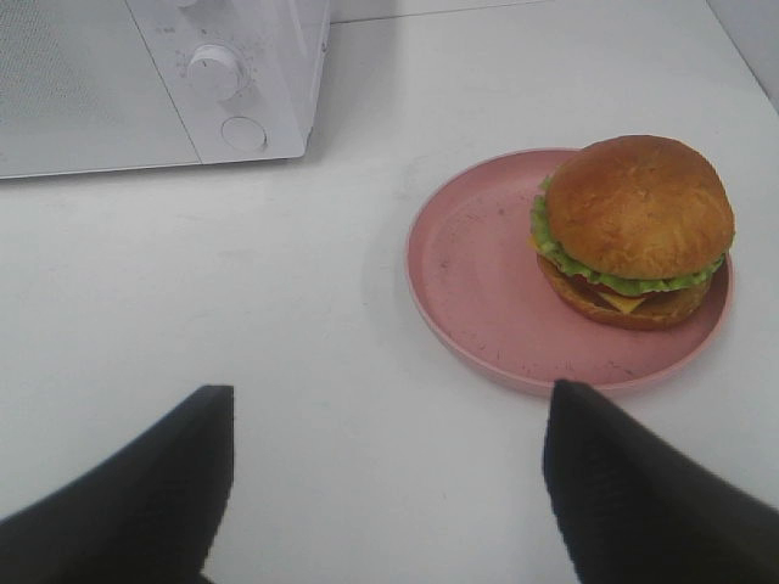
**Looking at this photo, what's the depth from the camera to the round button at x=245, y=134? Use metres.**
About 0.502 m.

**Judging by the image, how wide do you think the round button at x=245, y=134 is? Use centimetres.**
About 3.6 cm.

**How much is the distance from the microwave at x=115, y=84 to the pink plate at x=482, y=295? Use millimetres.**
About 321 mm.

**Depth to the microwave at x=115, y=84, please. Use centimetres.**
About 46.9 cm.

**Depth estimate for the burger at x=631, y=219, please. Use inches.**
About 13.1 in.

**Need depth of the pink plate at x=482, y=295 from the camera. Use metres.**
About 0.420 m.

